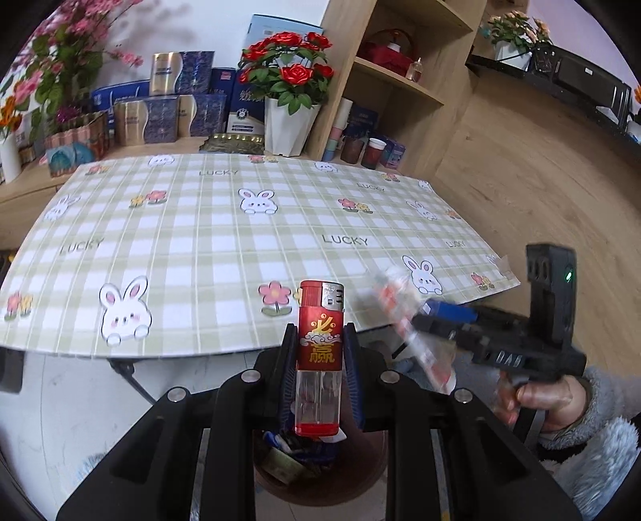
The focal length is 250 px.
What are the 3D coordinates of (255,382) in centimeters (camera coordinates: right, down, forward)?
(-2.2, 4.0, 7.6)

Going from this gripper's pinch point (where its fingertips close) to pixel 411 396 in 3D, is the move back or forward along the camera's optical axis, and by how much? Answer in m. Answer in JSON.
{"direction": "back", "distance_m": 0.064}

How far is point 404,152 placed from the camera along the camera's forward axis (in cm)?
93.1

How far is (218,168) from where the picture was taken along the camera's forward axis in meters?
0.52

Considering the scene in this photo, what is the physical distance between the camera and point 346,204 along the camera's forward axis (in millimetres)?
547

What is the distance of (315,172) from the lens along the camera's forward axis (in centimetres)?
63.8

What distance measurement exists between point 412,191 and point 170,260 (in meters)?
0.74

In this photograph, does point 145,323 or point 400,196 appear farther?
point 400,196

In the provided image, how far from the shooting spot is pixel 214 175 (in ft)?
1.62

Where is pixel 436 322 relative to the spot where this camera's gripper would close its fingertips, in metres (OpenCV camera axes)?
(0.102, 0.014, 0.062)

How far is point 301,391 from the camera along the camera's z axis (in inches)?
4.50

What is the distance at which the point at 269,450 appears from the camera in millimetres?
381

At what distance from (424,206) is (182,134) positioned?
87.4 cm

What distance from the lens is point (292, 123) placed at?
64.6 centimetres

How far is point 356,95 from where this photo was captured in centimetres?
90.4

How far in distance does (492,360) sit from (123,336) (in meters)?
0.35

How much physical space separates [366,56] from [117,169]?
950 mm

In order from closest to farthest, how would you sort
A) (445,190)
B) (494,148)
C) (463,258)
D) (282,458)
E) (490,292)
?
(282,458)
(490,292)
(463,258)
(494,148)
(445,190)

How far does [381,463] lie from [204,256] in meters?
0.43

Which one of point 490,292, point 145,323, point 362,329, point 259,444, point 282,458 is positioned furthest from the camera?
point 490,292

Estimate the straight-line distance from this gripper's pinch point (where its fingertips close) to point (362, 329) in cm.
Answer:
19.7

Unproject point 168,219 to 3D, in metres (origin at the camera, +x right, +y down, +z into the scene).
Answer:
(-0.253, -0.080, 0.355)

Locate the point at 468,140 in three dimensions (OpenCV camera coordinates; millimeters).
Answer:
(589, -496, 750)

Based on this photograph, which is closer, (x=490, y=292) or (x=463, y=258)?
(x=490, y=292)

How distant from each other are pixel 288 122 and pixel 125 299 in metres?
0.64

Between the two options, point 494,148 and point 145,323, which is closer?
point 145,323

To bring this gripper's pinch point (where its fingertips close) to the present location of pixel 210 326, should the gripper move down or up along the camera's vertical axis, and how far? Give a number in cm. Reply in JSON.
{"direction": "down", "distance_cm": 3.3}
